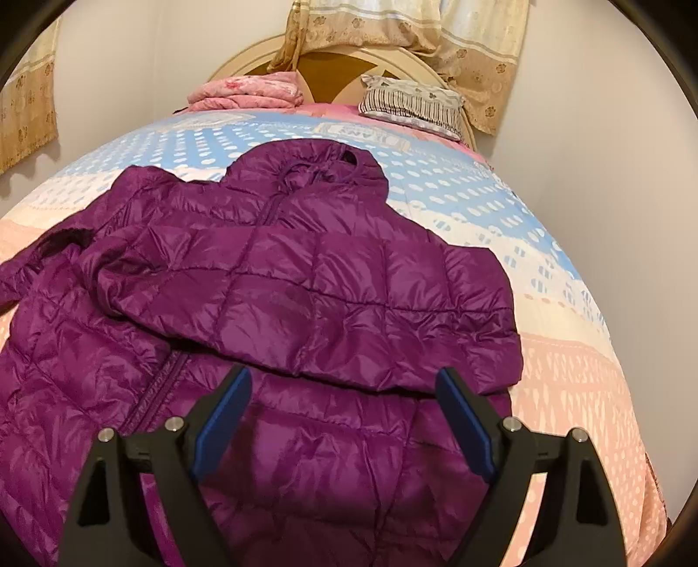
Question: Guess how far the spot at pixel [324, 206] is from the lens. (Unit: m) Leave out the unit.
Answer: 0.274

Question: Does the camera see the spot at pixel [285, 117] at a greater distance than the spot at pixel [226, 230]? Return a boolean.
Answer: true

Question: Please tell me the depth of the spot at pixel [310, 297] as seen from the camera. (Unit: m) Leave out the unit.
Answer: 0.196

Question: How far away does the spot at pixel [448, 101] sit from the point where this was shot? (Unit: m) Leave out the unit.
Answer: 1.110

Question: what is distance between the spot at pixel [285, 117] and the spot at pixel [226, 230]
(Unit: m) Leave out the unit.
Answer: 0.844

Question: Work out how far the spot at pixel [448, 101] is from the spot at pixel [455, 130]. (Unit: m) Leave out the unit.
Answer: 0.210

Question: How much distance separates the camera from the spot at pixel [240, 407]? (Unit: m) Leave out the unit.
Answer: 0.093

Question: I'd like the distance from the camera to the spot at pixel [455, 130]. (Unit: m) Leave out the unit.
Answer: 1.124

